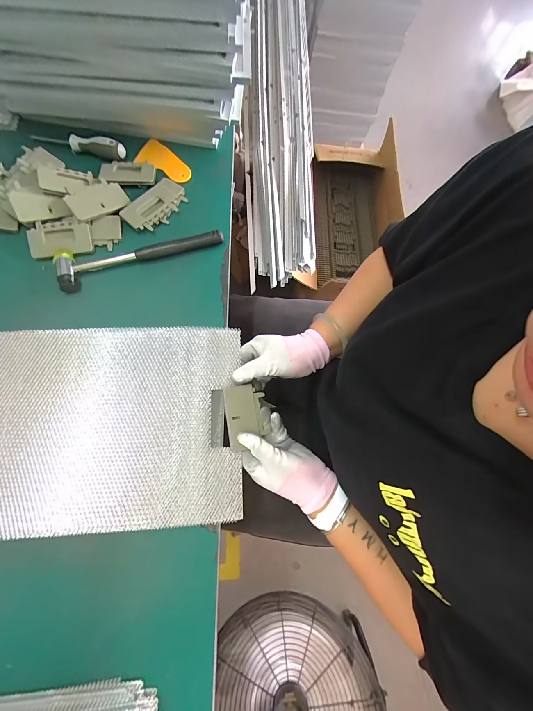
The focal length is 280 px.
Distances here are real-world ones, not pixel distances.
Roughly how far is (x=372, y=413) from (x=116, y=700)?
38.9cm

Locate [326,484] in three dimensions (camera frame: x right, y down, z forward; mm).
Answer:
(76, 161, 356)

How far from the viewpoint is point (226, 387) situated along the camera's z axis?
0.392 meters

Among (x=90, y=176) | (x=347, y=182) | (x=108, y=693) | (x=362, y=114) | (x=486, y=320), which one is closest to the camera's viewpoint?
(x=486, y=320)

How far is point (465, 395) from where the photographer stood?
22.7cm

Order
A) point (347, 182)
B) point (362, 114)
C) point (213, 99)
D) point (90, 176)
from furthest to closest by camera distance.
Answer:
point (362, 114) > point (347, 182) > point (90, 176) > point (213, 99)

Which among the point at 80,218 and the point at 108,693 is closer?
the point at 108,693

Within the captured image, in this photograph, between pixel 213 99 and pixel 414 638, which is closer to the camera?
pixel 414 638

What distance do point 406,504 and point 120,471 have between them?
0.316m

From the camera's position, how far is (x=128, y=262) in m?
0.427

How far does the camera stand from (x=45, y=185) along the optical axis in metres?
0.411

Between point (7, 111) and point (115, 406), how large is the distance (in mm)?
524

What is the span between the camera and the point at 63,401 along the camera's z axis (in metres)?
0.366

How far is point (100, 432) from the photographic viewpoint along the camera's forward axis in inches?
14.19

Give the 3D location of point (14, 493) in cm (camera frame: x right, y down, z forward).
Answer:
(-29.7, 16.3, 33.4)

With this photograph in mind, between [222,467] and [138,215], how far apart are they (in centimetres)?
39.6

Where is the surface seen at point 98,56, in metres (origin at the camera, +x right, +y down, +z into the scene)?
(-0.203, -0.362, 0.344)

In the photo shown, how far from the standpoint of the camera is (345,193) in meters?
1.065

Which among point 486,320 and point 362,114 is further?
point 362,114

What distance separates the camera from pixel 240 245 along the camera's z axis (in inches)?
42.94

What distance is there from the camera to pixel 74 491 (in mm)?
337

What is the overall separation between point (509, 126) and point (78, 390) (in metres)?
2.297

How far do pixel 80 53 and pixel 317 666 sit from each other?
1.242 metres
